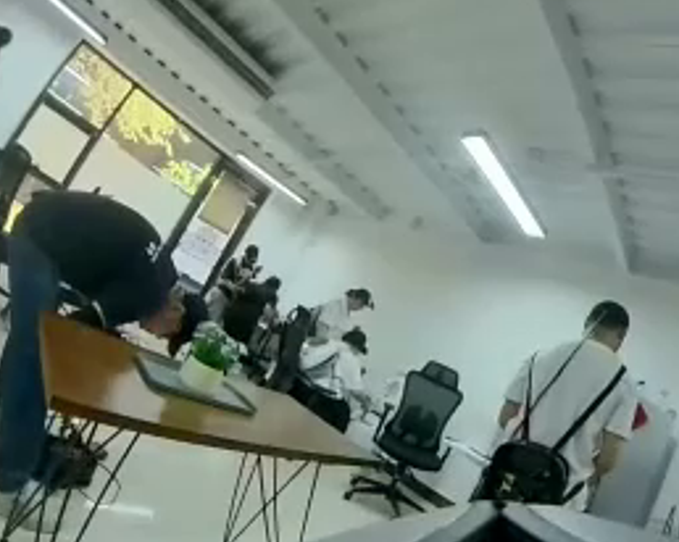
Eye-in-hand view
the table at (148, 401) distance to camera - 0.9 meters.
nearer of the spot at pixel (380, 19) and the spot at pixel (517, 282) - The spot at pixel (380, 19).
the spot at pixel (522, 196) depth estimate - 2.7 meters.
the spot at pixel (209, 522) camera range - 1.8 meters.
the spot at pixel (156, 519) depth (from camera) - 1.6 meters.
